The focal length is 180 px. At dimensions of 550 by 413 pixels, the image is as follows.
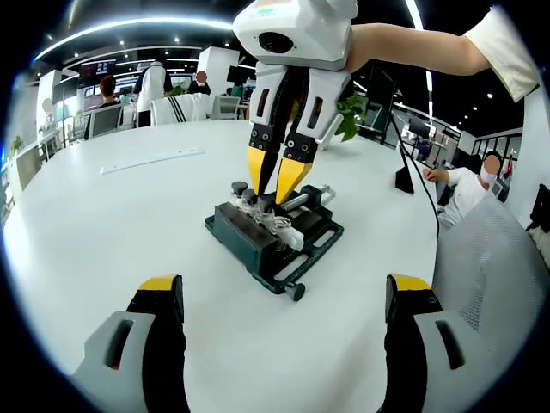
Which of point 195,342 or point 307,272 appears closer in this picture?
point 195,342

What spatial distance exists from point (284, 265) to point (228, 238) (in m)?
0.067

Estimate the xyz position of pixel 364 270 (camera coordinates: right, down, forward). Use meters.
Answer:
(0.103, 0.086, 0.198)

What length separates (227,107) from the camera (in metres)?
2.500

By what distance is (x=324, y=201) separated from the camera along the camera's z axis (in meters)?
0.335

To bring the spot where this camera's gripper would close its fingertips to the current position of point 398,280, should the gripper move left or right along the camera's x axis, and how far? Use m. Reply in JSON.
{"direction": "right", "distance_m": 0.069}

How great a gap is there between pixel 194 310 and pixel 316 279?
0.127 metres

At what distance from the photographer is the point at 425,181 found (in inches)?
28.81

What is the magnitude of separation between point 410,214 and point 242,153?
473mm

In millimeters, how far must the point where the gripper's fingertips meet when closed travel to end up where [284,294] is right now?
53

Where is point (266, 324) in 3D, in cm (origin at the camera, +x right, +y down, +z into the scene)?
(-1.2, 10.4, 12.8)

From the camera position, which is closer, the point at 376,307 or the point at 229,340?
the point at 229,340

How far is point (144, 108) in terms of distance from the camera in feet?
4.548

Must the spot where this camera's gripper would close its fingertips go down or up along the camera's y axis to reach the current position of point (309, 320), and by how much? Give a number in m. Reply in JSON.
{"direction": "down", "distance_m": 0.048}

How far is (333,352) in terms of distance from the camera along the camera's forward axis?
10.8 cm

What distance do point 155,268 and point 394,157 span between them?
4.344 feet

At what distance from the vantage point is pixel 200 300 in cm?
13.3

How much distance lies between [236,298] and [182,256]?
0.252 ft

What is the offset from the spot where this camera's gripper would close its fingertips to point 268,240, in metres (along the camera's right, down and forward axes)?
(-0.015, -0.023, 0.046)

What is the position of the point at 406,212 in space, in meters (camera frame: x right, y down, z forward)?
(0.303, 0.027, 0.368)

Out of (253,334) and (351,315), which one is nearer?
(253,334)

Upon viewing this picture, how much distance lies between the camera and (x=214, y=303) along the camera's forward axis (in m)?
0.135

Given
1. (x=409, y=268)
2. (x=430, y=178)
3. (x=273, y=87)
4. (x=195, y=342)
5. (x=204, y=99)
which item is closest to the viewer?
(x=195, y=342)

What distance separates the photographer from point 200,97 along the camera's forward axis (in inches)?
34.55

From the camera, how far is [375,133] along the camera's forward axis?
1.598m

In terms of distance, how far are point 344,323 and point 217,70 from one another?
198.76 inches

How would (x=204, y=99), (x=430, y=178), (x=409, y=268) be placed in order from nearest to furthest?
1. (x=409, y=268)
2. (x=430, y=178)
3. (x=204, y=99)
